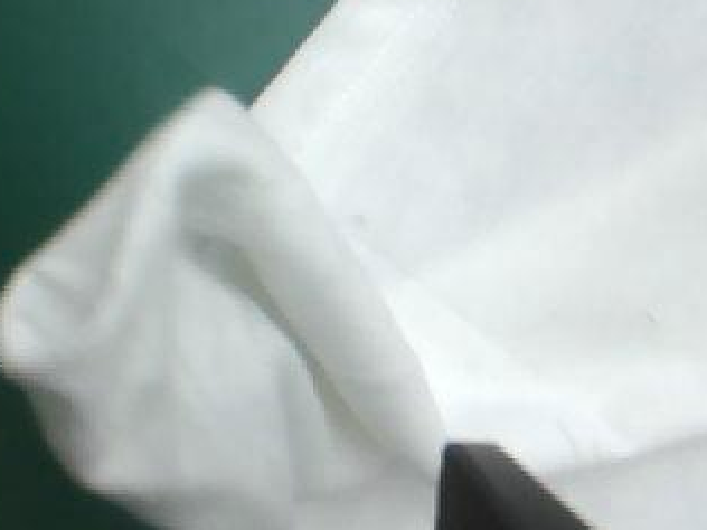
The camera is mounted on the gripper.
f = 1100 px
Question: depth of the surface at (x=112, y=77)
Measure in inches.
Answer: I'd estimate 9.4 inches.

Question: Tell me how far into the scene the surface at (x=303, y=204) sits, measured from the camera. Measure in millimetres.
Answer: About 238 millimetres.

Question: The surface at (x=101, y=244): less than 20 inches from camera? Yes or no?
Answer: yes

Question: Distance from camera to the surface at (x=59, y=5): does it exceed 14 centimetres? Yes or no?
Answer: yes

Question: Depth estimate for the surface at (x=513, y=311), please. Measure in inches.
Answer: About 9.6 inches from the camera.

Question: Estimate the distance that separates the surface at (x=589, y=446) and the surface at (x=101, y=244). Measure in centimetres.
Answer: Close to 11.3 centimetres.

